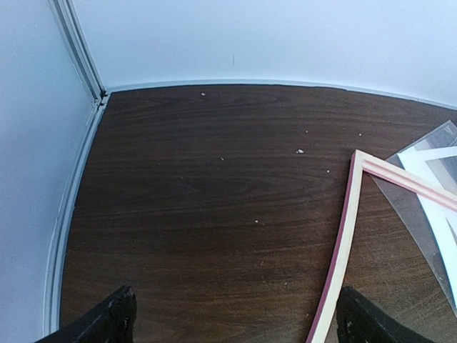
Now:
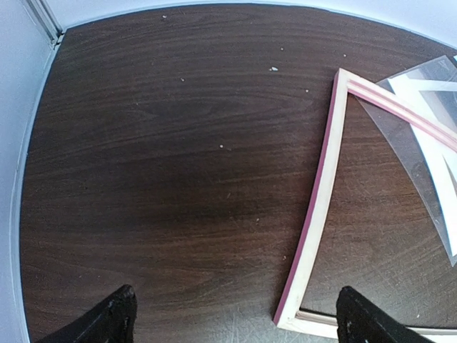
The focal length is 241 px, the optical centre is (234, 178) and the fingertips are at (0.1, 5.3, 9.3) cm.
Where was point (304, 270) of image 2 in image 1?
[324, 323]
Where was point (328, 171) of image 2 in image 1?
[346, 240]
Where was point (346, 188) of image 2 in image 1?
[360, 255]
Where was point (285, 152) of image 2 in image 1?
[309, 227]
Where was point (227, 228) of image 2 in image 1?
[260, 290]
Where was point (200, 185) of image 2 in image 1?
[238, 254]
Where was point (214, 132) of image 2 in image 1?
[250, 209]
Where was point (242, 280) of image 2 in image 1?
[271, 333]
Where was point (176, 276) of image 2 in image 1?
[214, 328]
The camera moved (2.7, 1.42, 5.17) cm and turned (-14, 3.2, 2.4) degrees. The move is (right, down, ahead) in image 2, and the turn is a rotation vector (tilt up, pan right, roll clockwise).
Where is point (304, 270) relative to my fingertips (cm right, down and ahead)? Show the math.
Same point in image 1: (324, 323)
Lens distortion: too large to triangulate
Depth by eye ≈ 22.4 cm
Right of the camera ≈ 7.0 cm
Down from the camera ≈ 9.2 cm
From the fingertips = (right, down, depth) - fingertips = (7.0, 9.2, 22.4) - (0.1, 5.3, 9.3) = (6.9, 3.9, 13.1) cm
Would the fingertips close on that exact spot? no
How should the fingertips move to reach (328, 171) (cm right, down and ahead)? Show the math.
Same point in image 1: (346, 240)
Lens distortion: too large to triangulate
Depth by eye ≈ 25.3 cm
Right of the camera ≈ 10.4 cm
Down from the camera ≈ -0.9 cm
From the fingertips = (right, down, depth) - fingertips = (10.4, -0.9, 25.3) - (0.1, 5.3, 9.3) = (10.3, -6.2, 16.0) cm
Would the fingertips close on that exact spot? no
